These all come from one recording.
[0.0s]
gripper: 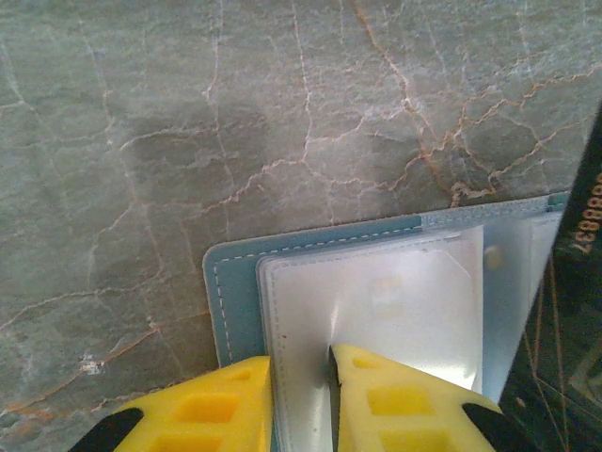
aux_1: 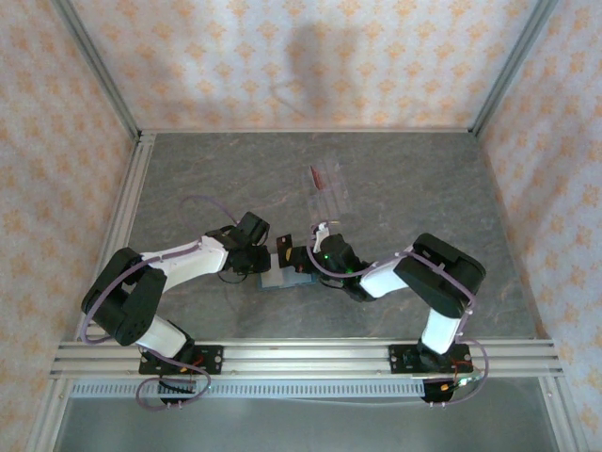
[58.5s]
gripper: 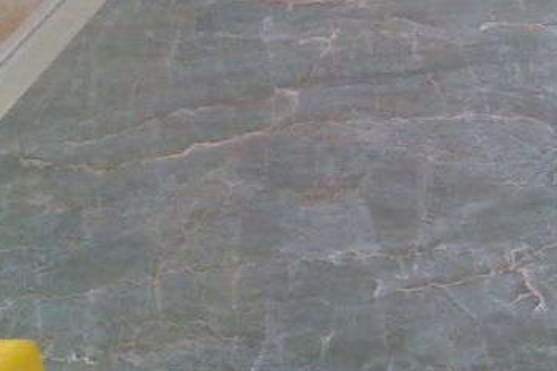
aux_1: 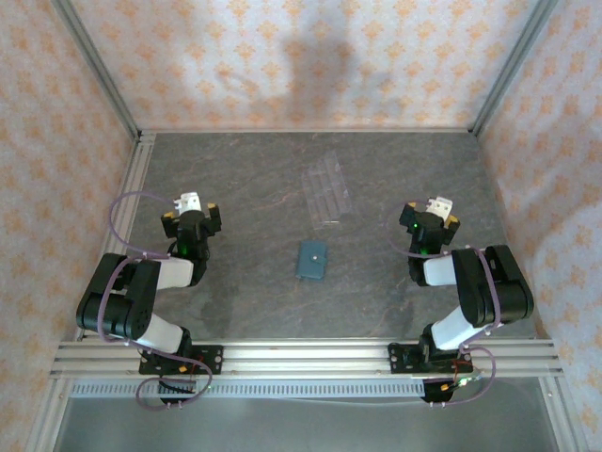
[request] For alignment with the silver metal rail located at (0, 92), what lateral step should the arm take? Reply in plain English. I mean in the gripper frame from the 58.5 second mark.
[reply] It's 6.4 in left.
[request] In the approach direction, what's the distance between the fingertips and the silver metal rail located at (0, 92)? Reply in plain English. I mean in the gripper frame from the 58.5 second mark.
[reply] Approx. 7.7 in.
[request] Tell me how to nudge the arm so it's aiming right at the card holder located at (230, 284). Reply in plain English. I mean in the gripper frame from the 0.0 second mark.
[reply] 0.7 in left and 0.7 in up.
